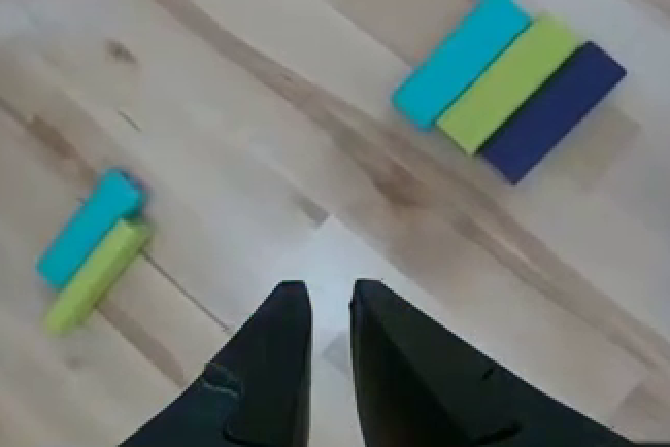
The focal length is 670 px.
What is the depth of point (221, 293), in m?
0.378
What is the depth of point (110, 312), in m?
0.392
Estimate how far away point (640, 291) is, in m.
0.330
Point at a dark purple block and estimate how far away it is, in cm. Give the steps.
Location: (592, 73)
Edge pixels: (497, 169), (607, 55)
Size in the image = √((607 - 497)² + (169 - 55)²) = 158 px
Physical size ≈ 7.5 cm
Distance from the camera = focal length · physical size / size in the image = 670 · 7.5 / 158 = 31.8 cm
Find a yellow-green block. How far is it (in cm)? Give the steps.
Location: (514, 79)
Edge pixels: (453, 139), (564, 25)
Size in the image = √((564 - 453)² + (139 - 25)²) = 159 px
Physical size ≈ 7.6 cm
Distance from the camera = focal length · physical size / size in the image = 670 · 7.6 / 159 = 32.0 cm
